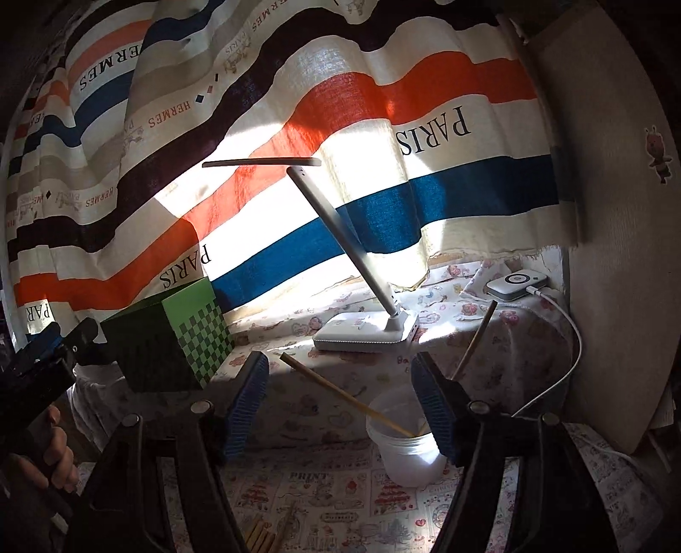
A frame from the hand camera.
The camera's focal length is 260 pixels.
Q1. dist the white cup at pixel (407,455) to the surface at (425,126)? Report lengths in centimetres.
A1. I get 37.9 cm.

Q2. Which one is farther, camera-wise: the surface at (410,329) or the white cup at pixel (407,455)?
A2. The surface at (410,329) is further.

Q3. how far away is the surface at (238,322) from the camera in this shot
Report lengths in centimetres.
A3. Looks like 42.1 cm.

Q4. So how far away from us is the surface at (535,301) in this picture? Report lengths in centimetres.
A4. Depth: 28.2 cm.

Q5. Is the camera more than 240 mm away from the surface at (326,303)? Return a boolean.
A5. true

